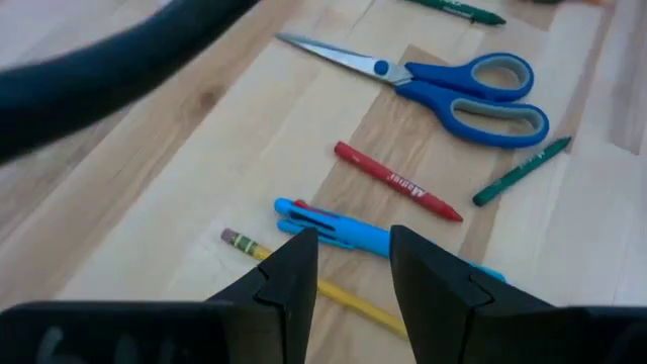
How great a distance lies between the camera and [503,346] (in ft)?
0.160

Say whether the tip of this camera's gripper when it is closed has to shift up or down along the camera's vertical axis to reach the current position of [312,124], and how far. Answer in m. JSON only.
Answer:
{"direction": "up", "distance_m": 0.058}

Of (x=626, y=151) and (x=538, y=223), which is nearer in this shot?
(x=538, y=223)

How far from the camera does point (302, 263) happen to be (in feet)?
0.253

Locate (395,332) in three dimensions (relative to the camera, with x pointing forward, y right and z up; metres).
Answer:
(0.172, 0.037, -0.078)

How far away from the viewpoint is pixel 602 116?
0.768 ft

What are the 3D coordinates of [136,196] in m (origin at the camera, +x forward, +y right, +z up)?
(0.188, -0.109, -0.007)

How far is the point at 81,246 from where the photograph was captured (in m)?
0.176

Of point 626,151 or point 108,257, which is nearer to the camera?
point 108,257

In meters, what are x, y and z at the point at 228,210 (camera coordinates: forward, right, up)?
(0.190, -0.056, -0.015)

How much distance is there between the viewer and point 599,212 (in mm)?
207

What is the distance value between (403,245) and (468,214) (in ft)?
0.424

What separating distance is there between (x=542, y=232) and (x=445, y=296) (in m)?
0.172

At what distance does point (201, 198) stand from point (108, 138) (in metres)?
0.072

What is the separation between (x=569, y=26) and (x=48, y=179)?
0.389 m

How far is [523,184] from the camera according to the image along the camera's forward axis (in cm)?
21.0

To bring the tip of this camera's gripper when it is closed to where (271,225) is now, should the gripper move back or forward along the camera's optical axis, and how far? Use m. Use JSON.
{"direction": "forward", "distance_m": 0.079}

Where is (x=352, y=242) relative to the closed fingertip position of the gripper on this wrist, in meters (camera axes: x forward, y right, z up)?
(0.072, 0.005, -0.012)

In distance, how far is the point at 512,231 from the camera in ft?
0.651

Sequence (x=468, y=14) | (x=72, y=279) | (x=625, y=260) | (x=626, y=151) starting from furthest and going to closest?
(x=468, y=14)
(x=626, y=151)
(x=625, y=260)
(x=72, y=279)

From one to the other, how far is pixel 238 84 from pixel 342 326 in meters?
0.165

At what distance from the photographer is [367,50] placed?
23.9 centimetres

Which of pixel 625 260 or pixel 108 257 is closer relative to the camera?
pixel 108 257

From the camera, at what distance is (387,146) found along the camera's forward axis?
212mm

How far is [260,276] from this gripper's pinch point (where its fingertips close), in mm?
46

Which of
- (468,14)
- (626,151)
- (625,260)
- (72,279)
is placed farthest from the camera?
(468,14)

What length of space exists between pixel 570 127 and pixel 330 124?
17.1cm
